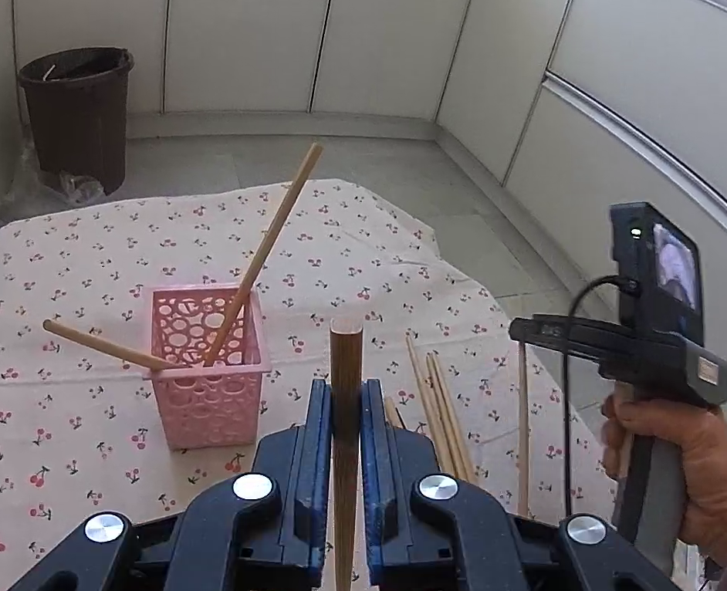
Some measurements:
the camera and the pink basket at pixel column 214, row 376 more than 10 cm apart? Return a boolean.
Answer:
true
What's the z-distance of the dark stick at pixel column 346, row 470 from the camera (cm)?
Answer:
12.8 cm
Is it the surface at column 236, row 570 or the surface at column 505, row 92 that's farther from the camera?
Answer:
the surface at column 505, row 92
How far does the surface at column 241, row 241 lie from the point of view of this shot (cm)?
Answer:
50.3 cm
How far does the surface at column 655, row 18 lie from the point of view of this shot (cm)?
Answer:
64.4 cm
